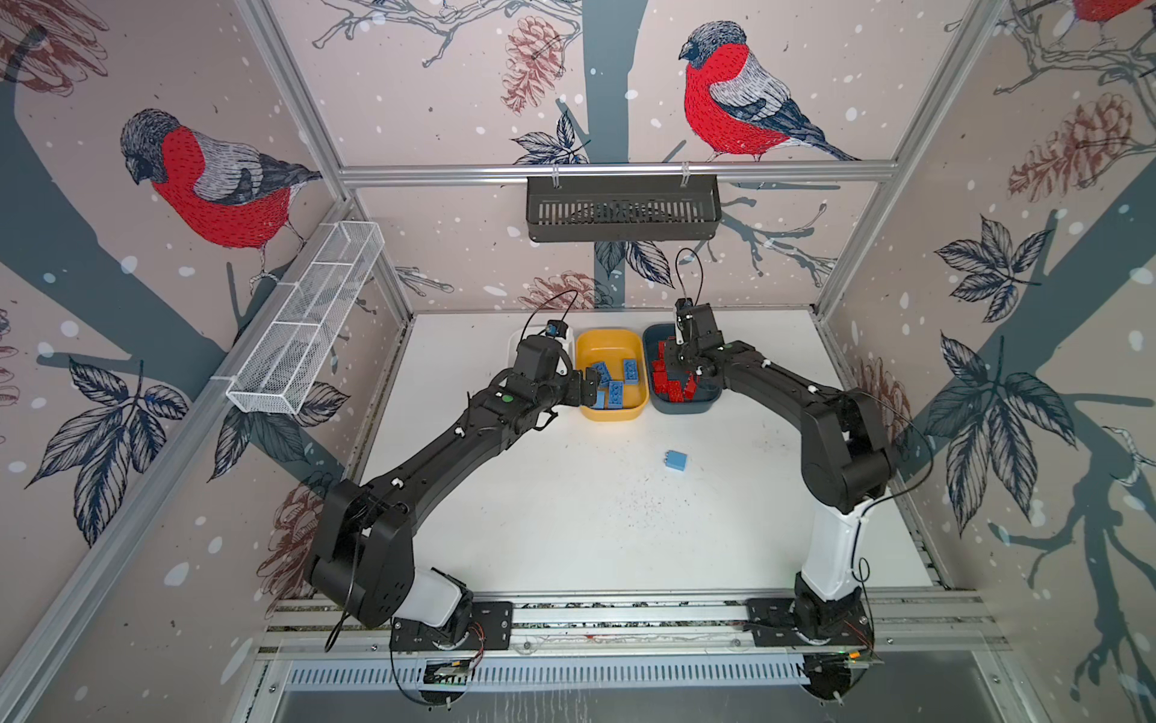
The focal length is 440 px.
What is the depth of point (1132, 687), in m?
0.55
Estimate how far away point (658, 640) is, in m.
0.73
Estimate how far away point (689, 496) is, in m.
0.90
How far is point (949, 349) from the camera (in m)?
0.81
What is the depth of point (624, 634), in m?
0.74
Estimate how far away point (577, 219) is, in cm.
107.7
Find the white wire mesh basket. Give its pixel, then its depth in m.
(274, 378), 0.707 m
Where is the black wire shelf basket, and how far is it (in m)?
(589, 209), 1.081 m
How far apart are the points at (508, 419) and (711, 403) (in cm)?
56.5
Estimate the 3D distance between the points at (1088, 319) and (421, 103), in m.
1.12
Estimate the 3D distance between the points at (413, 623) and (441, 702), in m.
0.12
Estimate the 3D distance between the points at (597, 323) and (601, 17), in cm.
70.4
